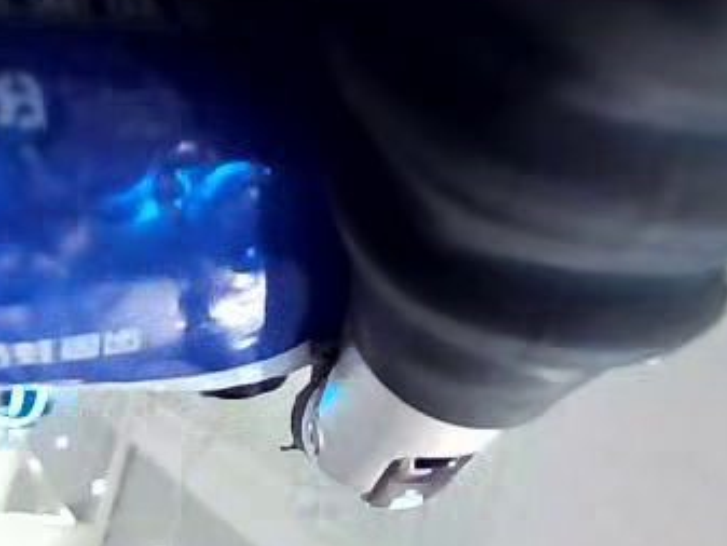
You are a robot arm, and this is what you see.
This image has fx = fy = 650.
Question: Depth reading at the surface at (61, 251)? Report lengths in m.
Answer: 0.084 m

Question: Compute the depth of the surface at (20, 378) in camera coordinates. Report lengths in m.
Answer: 0.091 m

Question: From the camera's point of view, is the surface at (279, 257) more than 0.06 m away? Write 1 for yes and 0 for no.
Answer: 1

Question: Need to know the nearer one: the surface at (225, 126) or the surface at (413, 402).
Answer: the surface at (225, 126)

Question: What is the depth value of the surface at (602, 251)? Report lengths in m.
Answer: 0.081 m

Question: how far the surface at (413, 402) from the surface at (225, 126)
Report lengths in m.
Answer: 0.056 m

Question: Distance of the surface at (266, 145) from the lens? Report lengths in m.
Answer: 0.094 m

